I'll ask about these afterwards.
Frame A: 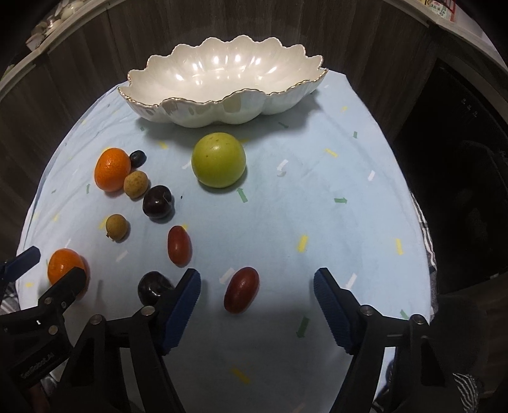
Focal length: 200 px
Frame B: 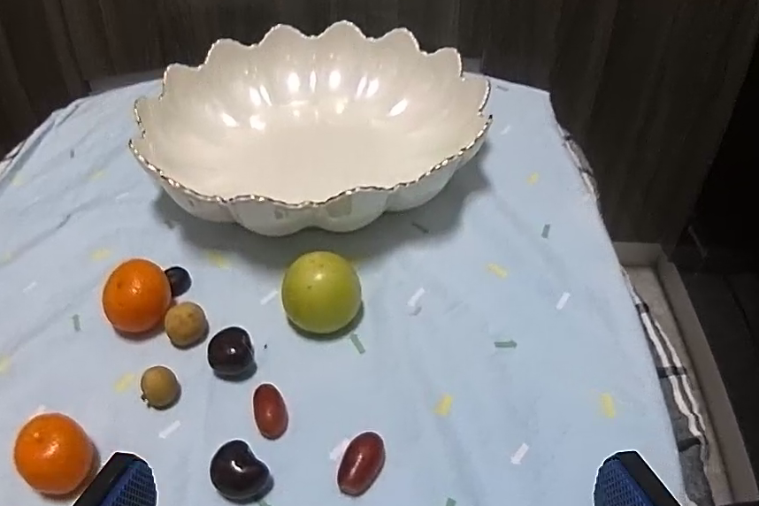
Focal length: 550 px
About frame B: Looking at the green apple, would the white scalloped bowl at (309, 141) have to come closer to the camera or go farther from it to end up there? Closer
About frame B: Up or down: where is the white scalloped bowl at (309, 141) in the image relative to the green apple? Up
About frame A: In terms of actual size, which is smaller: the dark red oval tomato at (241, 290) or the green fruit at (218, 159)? The dark red oval tomato
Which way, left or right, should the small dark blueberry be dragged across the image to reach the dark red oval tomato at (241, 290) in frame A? Right
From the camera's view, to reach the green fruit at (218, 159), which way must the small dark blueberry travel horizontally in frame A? Right
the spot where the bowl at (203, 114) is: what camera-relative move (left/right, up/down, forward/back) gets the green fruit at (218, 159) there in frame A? Left 0.021m, up 0.052m, forward 0.017m
